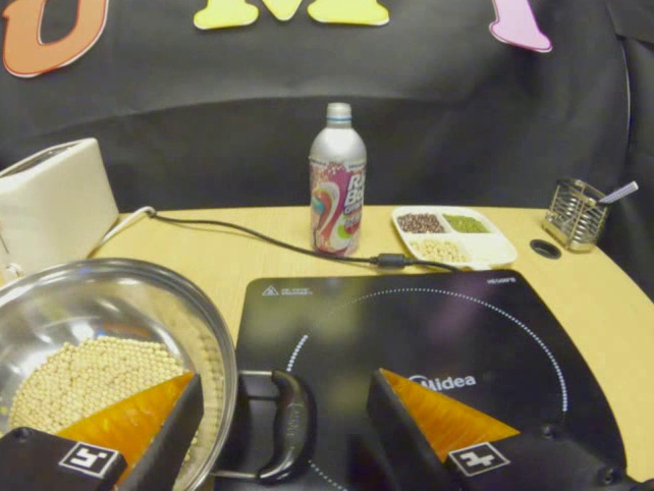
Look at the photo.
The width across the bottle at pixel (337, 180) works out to 6.2 centimetres.
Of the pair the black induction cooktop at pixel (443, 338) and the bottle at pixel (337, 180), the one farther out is the bottle.
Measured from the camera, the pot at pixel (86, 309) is 26.0 centimetres away.
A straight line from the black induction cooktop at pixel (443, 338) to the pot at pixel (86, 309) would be 30.2 centimetres long.
